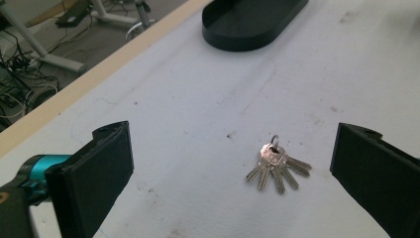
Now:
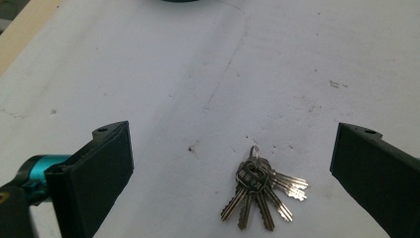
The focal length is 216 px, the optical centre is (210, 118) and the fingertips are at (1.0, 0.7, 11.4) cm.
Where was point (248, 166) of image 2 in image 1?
[269, 147]
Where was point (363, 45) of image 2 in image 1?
[355, 89]
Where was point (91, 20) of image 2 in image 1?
[170, 55]
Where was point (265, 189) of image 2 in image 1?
[280, 165]
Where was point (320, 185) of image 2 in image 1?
[321, 169]
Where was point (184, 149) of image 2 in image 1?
[224, 135]
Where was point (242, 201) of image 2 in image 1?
[262, 170]
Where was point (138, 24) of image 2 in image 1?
[201, 61]
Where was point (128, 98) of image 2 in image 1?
[188, 101]
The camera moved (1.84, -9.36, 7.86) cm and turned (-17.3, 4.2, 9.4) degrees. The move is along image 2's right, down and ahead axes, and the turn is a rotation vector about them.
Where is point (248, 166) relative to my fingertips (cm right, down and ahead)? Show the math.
In image 1: (269, 147)
Lens distortion: small
Without the rotation = (269, 147) rotated by (17.3, -4.2, -9.4) degrees = (251, 73)
Disparity in y = 73 - 166 = -93 px
Pixels from centre = 73 - 118 = -45 px
Depth = (focal length * move down - pixels from centre * move ahead) / disparity = (216 * (-9.36) - (-45) * 7.86) / (-93) = (-2021.76 - (-353.7)) / (-93) = -1668.06 / (-93) = 17.9 cm
Right of the camera = (x - centre x) * depth / focal length = (248 - 210) * 17.9 / 216 = 3.1 cm
Down from the camera = (y - centre y) * depth / focal length = (166 - 118) * 17.9 / 216 = 4.0 cm
From the fingertips = (right, down, depth) - fingertips = (3.1, 4.0, 17.9) - (1.0, 0.7, 11.4) = (2.1, 3.3, 6.5) cm
Between the fingers? no
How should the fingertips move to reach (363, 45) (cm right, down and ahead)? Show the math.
In image 1: (355, 89)
Lens distortion: small
Without the rotation = (355, 89) rotated by (17.3, -4.2, -9.4) degrees = (335, -4)
Disparity in y = -4 - 45 = -49 px
Pixels from centre = -4 - 118 = -122 px
Depth = (focal length * move down - pixels from centre * move ahead) / disparity = (216 * (-9.36) - (-122) * 7.86) / (-49) = (-2021.76 - (-958.92)) / (-49) = -1062.84 / (-49) = 21.7 cm
Right of the camera ≈ 15.6 cm
Down from the camera ≈ -7.5 cm
From the fingertips = (right, down, depth) - fingertips = (15.6, -7.5, 21.7) - (1.0, 0.7, 11.4) = (14.6, -8.2, 10.3) cm
Between the fingers? no
